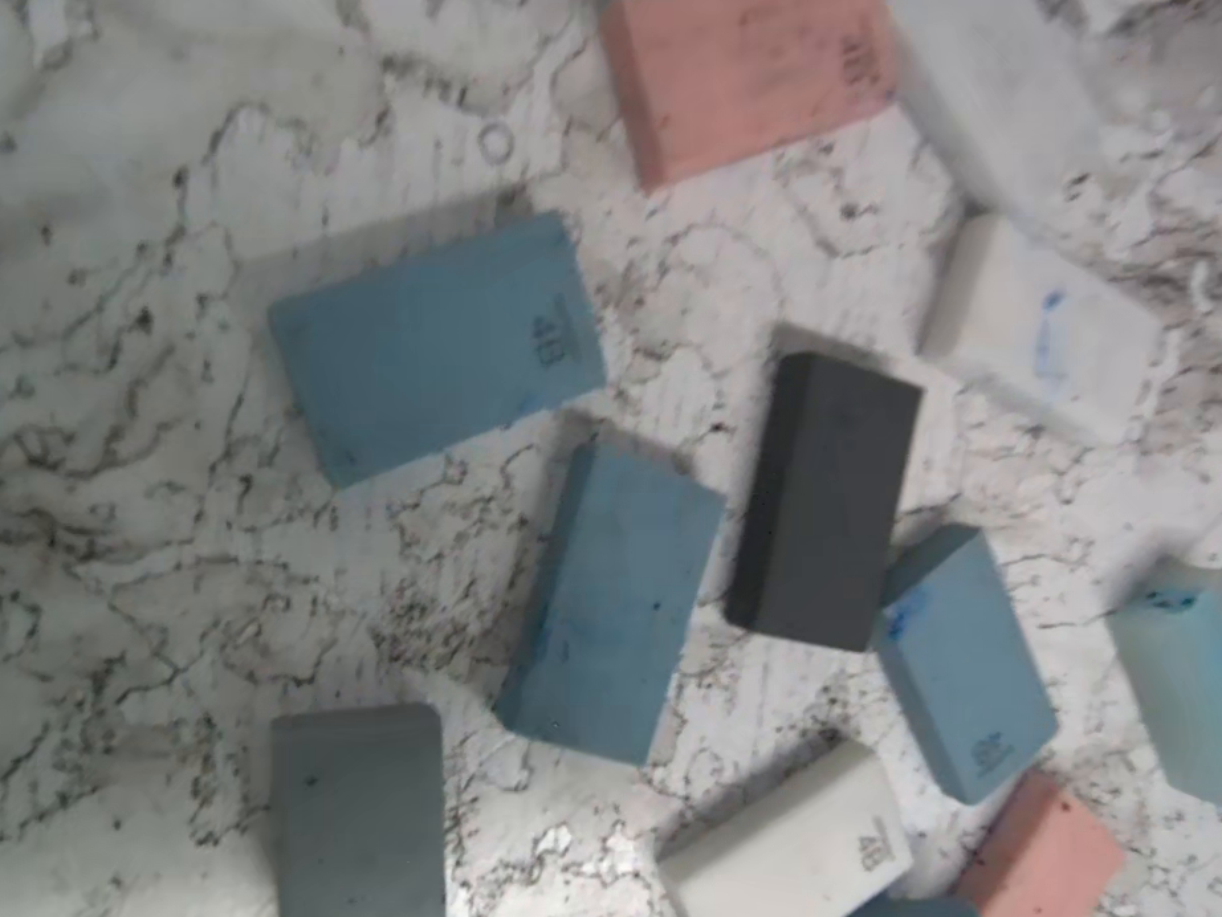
How long is the blue eraser at (x=455, y=343) in actual size in cm? No need to be exact. Write numbers in words.
Answer:
Four centimetres.
For this image, determine the depth of the pink eraser at (x=746, y=51). Answer in cm. No need to be exact. Write numbers in words.
Answer:
Thirteen centimetres.
What depth does the camera see the white eraser at (x=773, y=879) at in cm? No need to be exact. Write numbers in words.
Answer:
Fifteen centimetres.
Estimate how far from the lens the blue eraser at (x=455, y=343) is. Answer in cm. No need to be exact. Write numbers in words.
Answer:
Twelve centimetres.
